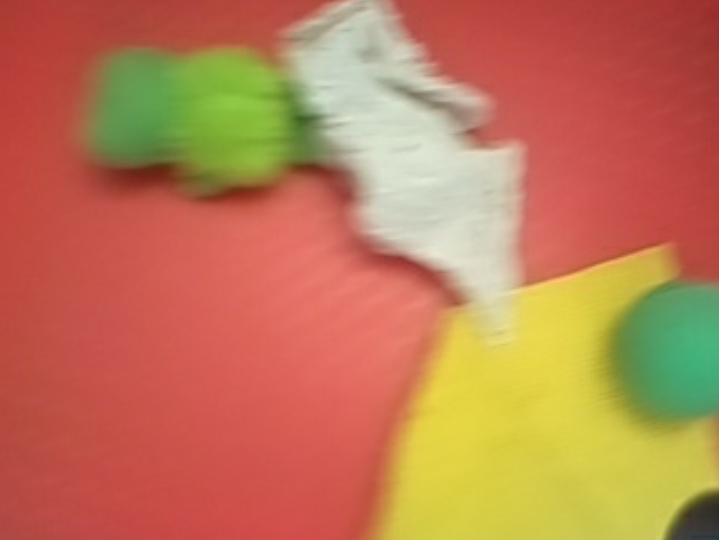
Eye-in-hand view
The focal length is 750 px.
[request] At what distance from the camera does the surface at column 546, row 294 appear? I need it in cm.
[reply] roughly 27.0 centimeters
[request] The surface at column 546, row 294 and the surface at column 195, row 163: distance? I need it in cm.
[reply] roughly 13.5 centimeters
[request] Camera-to-surface at column 695, row 306 range? I need it in cm.
[reply] roughly 24.8 centimeters
[request] distance from camera to the surface at column 195, row 163? I need it in cm.
[reply] roughly 27.3 centimeters
